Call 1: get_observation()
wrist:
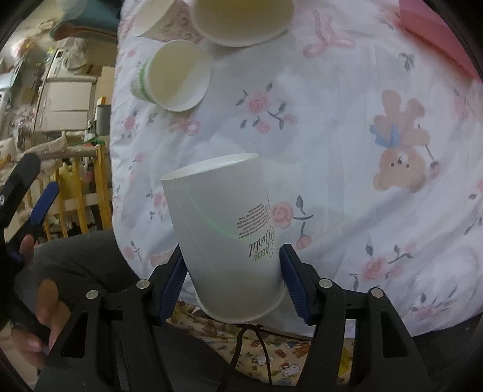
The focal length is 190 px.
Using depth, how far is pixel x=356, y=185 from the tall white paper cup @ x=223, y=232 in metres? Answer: 0.097
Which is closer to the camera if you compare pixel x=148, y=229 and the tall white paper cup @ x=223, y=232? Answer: tall white paper cup @ x=223, y=232
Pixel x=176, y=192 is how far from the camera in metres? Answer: 0.080
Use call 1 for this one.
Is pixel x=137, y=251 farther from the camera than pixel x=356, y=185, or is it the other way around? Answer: pixel x=137, y=251
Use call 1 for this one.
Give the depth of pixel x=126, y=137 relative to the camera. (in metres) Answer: 0.235
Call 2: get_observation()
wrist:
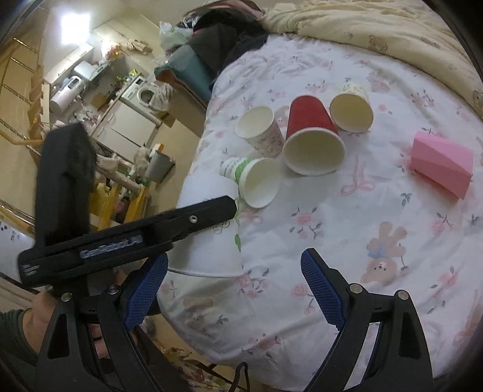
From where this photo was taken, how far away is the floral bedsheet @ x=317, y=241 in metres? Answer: 0.217
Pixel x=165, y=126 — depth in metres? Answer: 2.339
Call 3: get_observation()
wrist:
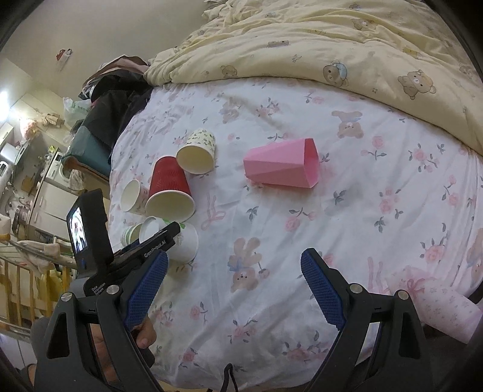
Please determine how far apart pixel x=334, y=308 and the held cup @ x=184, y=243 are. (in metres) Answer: 0.250
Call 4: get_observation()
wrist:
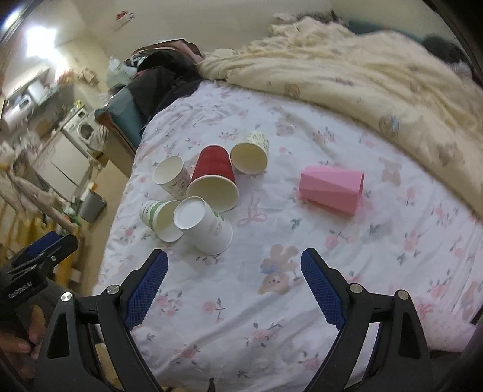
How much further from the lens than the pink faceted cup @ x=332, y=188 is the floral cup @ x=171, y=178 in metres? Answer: 0.093
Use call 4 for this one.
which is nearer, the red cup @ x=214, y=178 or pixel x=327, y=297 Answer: pixel x=327, y=297
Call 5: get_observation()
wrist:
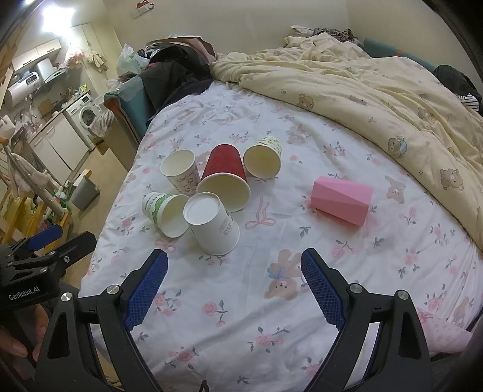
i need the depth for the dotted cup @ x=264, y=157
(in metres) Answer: 0.324
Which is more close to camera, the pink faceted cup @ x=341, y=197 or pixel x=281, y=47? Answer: pink faceted cup @ x=341, y=197
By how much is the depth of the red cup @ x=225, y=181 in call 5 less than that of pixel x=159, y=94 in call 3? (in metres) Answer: 0.427
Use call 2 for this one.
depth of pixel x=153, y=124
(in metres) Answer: 2.495
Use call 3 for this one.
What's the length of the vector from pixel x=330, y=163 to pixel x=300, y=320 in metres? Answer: 0.208
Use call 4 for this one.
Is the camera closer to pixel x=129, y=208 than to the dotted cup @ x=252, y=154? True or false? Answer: False
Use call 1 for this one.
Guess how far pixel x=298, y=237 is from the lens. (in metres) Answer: 0.138
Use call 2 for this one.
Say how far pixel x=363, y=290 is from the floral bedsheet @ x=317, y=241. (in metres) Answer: 0.159
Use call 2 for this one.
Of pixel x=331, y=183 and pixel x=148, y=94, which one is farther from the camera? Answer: pixel x=148, y=94
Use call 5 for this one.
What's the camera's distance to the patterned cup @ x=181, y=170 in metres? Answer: 0.319
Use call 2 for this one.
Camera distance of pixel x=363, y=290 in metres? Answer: 0.064
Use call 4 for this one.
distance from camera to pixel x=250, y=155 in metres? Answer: 0.327
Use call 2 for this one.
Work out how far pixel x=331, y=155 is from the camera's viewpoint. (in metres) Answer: 0.219
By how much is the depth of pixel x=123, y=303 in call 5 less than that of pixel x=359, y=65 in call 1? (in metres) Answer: 0.027
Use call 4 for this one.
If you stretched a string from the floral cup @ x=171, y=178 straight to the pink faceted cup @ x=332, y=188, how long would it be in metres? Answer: 0.269
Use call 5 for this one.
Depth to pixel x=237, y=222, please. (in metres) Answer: 0.310
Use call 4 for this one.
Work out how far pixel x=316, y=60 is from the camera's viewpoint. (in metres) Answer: 0.462
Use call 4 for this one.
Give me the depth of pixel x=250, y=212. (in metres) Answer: 0.314
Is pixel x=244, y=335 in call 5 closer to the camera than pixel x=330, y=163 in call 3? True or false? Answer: True
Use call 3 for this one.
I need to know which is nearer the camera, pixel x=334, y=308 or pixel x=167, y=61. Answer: pixel x=334, y=308
